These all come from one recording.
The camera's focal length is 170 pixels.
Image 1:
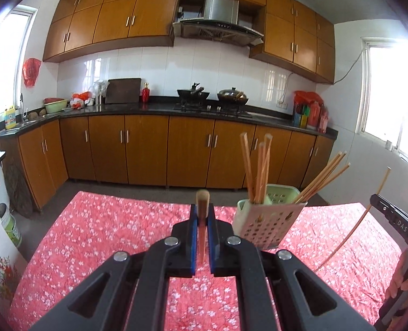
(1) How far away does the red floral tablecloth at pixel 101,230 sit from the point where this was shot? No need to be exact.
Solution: About 0.31 m
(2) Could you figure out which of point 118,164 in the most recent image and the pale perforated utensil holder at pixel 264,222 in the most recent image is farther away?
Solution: Point 118,164 in the most recent image
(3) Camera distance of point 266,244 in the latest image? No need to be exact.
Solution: About 0.32 m
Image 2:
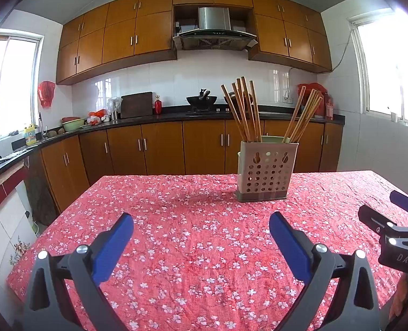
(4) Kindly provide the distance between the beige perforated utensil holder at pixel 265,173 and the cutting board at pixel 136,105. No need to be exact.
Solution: About 1.85 m
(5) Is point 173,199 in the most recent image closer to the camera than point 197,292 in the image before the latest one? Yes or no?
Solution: No
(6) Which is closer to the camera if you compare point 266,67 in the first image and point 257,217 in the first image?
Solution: Point 257,217 in the first image
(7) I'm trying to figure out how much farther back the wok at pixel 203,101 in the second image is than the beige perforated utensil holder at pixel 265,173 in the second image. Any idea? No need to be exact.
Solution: About 1.16 m
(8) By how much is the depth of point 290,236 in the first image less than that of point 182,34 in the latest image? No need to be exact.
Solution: 0.84 m
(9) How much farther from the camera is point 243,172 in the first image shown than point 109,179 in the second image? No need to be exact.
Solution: 1.08 m
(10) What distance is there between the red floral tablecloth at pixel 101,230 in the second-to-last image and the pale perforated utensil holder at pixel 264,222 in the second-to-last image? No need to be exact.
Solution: About 0.35 m
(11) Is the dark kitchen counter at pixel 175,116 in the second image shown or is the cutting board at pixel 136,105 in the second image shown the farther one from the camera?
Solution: The cutting board
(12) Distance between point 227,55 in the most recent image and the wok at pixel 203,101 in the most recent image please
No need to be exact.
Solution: About 0.81 m
